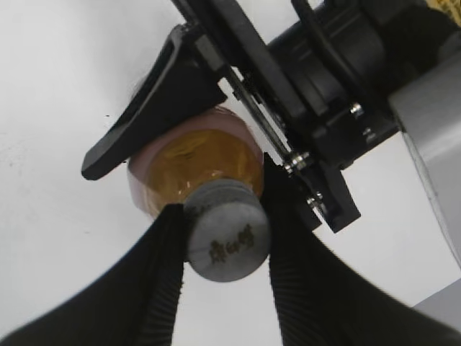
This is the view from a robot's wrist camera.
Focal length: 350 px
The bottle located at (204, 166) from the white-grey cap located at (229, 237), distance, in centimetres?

3.4 cm

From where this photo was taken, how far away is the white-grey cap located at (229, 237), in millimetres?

106 mm

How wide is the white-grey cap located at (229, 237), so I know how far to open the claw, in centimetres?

2.4 cm

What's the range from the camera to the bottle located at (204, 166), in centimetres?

13.2 cm

